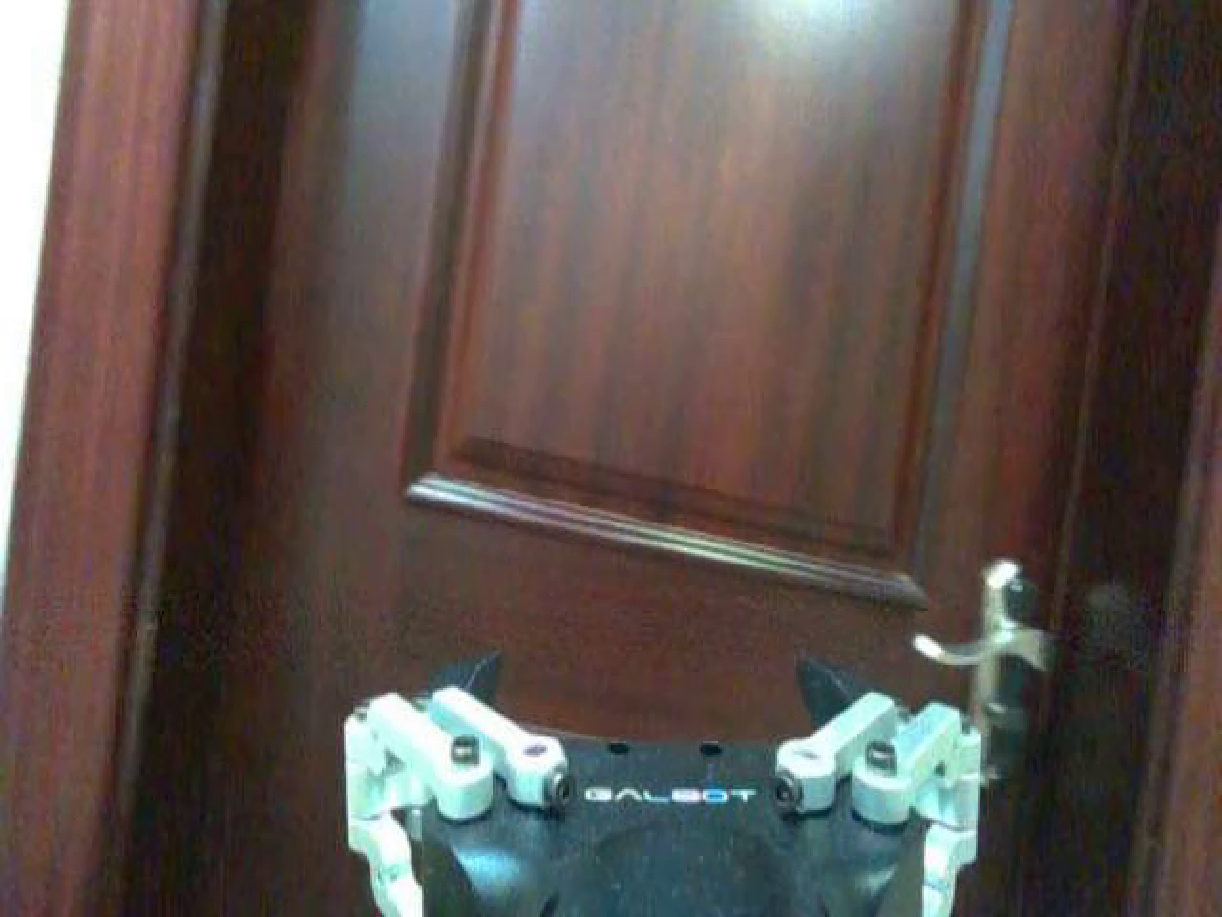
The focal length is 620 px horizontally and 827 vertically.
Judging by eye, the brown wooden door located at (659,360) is twenty inches from the camera.
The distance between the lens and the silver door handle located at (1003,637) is nineteen inches.
